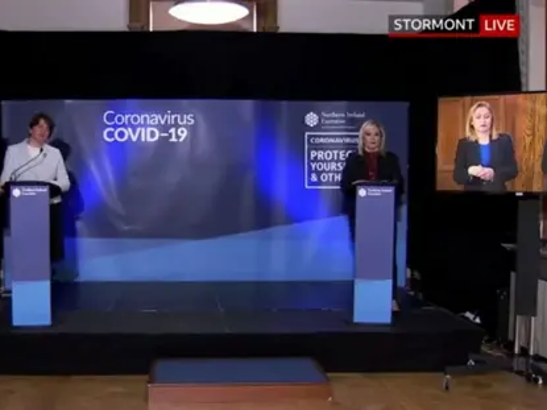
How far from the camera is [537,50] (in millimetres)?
5207

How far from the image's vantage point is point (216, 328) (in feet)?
14.2

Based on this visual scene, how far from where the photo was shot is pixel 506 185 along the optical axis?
4284 millimetres

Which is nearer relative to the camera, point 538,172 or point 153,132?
point 538,172

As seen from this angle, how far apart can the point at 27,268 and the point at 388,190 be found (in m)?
2.35

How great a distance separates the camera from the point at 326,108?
605 cm

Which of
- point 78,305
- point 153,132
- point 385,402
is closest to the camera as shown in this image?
point 385,402

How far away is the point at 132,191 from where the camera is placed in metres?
5.93

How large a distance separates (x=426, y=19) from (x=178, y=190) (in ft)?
8.46

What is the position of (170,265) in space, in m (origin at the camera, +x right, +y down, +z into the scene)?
(-0.92, 0.54, 5.99)

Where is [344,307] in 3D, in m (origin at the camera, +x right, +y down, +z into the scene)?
(0.51, 0.75, 4.99)

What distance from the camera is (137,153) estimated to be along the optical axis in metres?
5.94

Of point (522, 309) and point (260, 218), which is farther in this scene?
point (260, 218)

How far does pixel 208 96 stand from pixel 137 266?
5.34 ft

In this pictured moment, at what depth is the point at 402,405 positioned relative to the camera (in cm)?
387

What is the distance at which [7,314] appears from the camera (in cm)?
467

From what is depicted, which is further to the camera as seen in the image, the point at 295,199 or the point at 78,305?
the point at 295,199

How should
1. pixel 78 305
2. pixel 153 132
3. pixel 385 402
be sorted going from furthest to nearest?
pixel 153 132
pixel 78 305
pixel 385 402

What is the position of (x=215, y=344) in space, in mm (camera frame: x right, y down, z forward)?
(-365, 878, 4242)

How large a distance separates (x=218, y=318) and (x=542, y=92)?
2.49m

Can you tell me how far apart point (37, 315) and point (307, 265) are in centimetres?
259

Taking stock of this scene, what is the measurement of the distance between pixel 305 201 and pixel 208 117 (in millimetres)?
1128

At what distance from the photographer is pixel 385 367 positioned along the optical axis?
447cm
